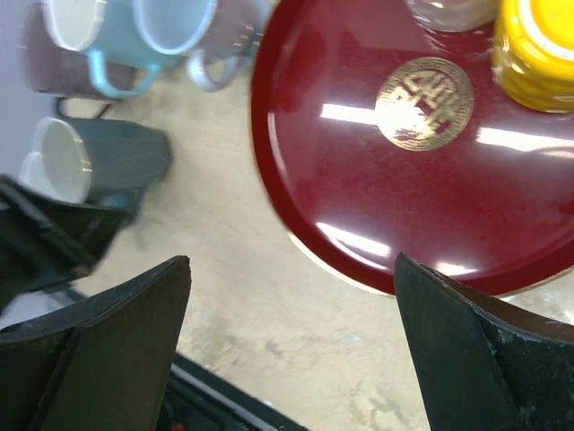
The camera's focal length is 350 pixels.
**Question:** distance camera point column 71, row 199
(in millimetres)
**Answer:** approx. 331 mm

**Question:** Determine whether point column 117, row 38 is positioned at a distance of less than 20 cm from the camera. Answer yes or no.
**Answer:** no

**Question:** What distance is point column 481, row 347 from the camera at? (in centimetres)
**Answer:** approx. 8.0 cm

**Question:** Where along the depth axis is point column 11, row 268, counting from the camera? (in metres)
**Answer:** approx. 0.254 m

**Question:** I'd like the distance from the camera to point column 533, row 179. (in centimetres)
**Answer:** approx. 24.4 cm

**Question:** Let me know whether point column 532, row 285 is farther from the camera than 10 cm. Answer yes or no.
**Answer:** yes

